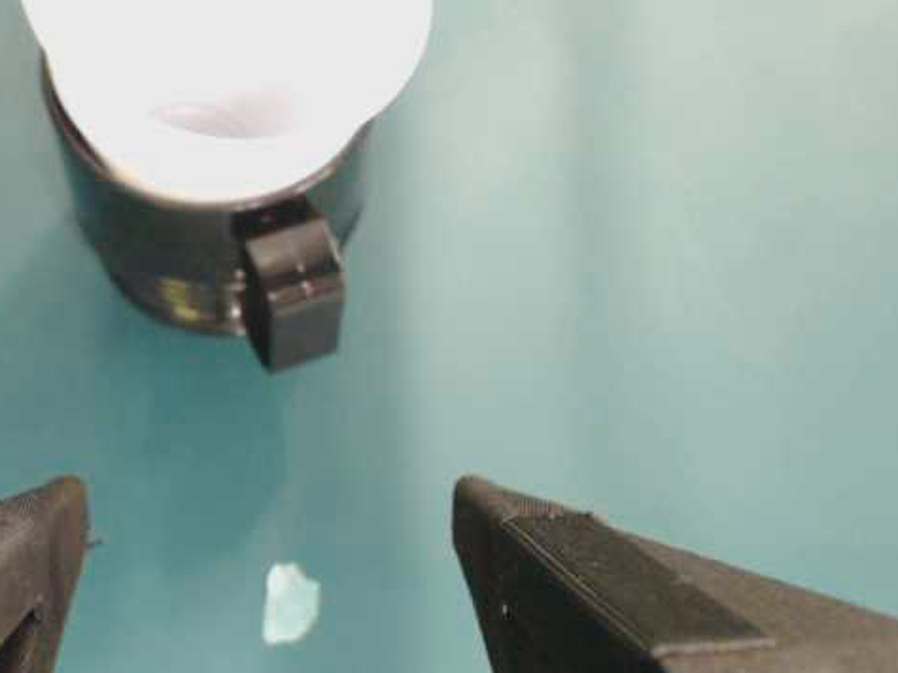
(1) width of the small pale scrap in centimetres?
Solution: 1.3
(2) Could you estimate how far the small pale scrap is from the camera in centimetres?
Solution: 27.3
(3) Find the real distance, not the image one, between the cup holder near (197,256) and the small pale scrap near (290,602). Use centimetres.
Solution: 8.1
(4) Longest side of the small pale scrap — how long in centimetres?
Solution: 1.9
